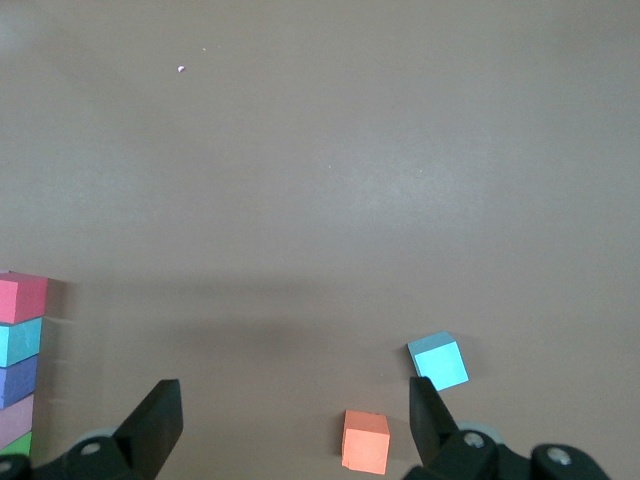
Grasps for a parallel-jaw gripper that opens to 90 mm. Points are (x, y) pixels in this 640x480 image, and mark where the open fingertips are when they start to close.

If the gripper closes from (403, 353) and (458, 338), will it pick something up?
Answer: Yes

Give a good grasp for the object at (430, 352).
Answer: [[408, 367], [461, 351]]

